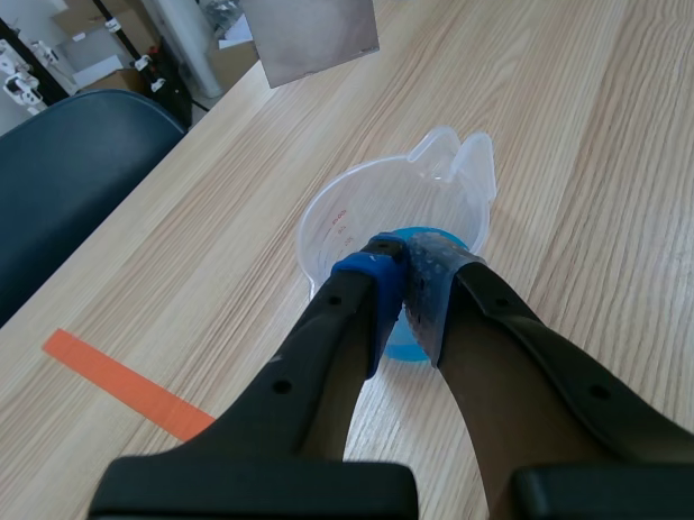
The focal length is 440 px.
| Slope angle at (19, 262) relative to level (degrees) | 71 |
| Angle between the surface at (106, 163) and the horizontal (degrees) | 61 |
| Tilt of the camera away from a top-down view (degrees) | 42 |
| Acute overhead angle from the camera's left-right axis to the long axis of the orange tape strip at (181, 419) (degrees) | 29 |
